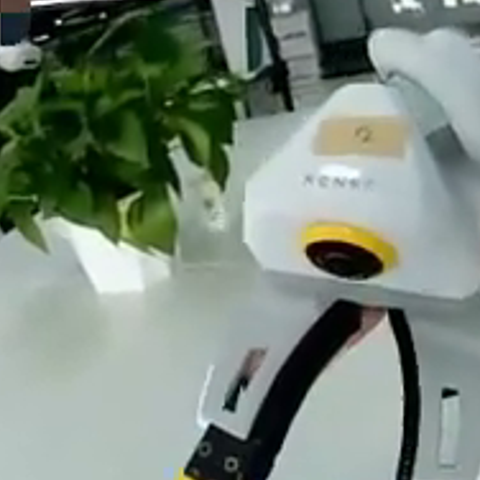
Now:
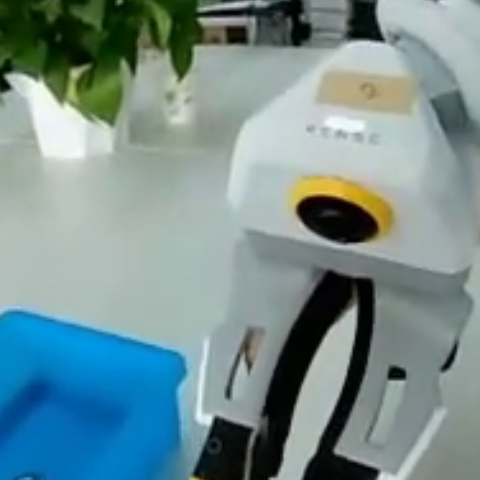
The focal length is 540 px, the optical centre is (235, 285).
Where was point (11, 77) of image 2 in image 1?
[50, 222]
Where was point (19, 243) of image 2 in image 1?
[118, 401]
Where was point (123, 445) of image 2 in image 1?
out of view
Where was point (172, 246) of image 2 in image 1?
hidden
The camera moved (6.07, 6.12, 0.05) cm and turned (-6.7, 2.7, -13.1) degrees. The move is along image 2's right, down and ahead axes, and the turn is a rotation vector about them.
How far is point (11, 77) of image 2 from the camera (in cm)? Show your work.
In image 1: (50, 222)
Lens distortion: too large to triangulate
Depth ≈ 63.5 cm
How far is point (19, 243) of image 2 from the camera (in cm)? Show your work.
In image 1: (118, 401)
Lens distortion: too large to triangulate
Depth ≈ 48.6 cm
